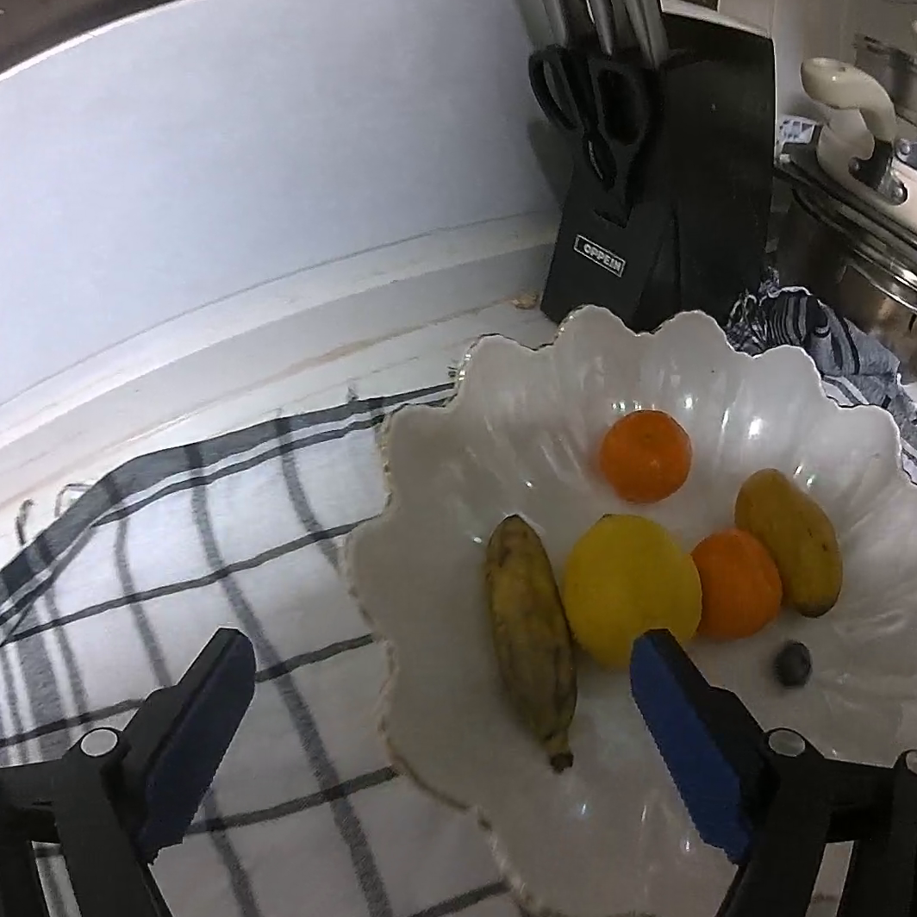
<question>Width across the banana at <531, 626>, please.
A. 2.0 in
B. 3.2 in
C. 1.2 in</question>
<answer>C. 1.2 in</answer>
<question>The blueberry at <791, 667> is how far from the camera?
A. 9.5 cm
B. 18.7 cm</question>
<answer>B. 18.7 cm</answer>
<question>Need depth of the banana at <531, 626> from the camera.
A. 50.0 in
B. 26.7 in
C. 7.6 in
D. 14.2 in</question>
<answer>C. 7.6 in</answer>
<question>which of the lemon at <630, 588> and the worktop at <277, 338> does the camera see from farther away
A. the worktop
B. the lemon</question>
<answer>A. the worktop</answer>
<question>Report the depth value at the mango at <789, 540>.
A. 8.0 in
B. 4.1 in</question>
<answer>A. 8.0 in</answer>
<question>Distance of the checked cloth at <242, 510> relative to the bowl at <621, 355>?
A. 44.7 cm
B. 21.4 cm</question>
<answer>B. 21.4 cm</answer>
